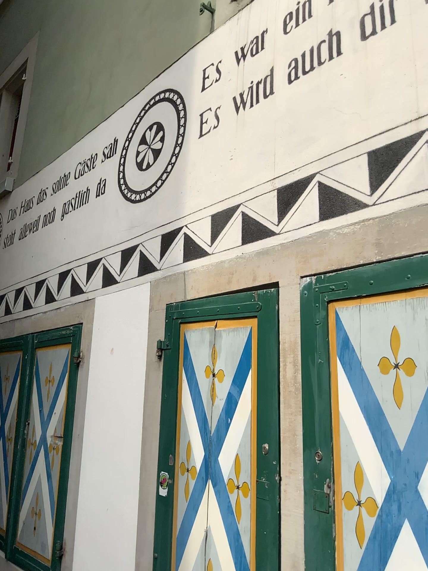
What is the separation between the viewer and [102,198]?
3.17m

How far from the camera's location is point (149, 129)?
9.45 feet

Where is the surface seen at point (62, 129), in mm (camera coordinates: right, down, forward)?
(-1322, -1315, 4172)

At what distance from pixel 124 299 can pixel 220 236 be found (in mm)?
834

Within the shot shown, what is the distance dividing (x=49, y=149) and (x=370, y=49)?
11.1 ft

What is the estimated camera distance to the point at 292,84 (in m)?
1.99

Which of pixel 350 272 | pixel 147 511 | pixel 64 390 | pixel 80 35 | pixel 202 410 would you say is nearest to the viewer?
pixel 350 272

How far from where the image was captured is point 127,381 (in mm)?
2561

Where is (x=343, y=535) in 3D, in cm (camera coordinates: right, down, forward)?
(41, 80, 150)

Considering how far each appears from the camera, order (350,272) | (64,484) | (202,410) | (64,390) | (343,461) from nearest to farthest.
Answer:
(343,461)
(350,272)
(202,410)
(64,484)
(64,390)

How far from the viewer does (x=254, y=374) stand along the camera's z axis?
189 cm

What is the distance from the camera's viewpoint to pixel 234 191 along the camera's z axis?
2.16 meters

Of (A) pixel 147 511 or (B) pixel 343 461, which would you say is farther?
(A) pixel 147 511

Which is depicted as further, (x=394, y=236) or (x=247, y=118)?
(x=247, y=118)

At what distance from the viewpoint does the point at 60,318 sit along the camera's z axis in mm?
3389

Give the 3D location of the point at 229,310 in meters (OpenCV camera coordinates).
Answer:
(0.07, 0.13, 2.05)

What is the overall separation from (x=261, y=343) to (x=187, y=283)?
0.59 m

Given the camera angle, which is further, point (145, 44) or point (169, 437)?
point (145, 44)

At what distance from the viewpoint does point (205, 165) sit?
2.38m

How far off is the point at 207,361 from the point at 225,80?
1.39 meters

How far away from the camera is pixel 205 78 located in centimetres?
253

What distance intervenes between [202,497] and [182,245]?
1.16 meters

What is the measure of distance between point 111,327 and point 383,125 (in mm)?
1858
